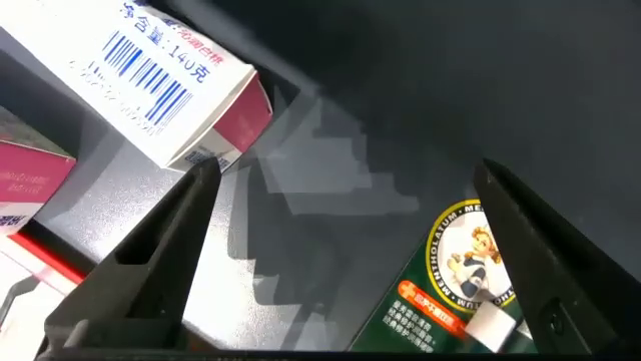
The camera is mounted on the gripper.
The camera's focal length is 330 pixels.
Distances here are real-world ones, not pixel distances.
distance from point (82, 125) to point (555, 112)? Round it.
They're about 10 in apart.
